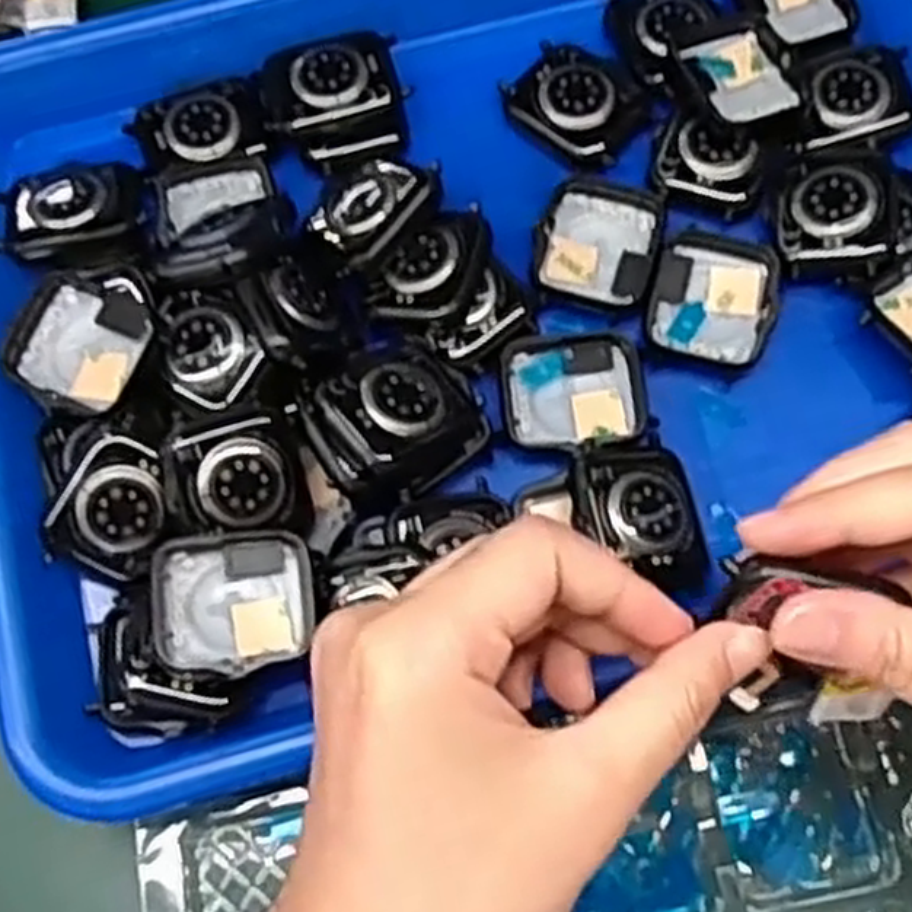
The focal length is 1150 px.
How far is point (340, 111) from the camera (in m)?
0.368
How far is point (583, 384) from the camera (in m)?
0.339
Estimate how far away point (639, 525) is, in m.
0.321
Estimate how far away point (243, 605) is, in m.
0.301
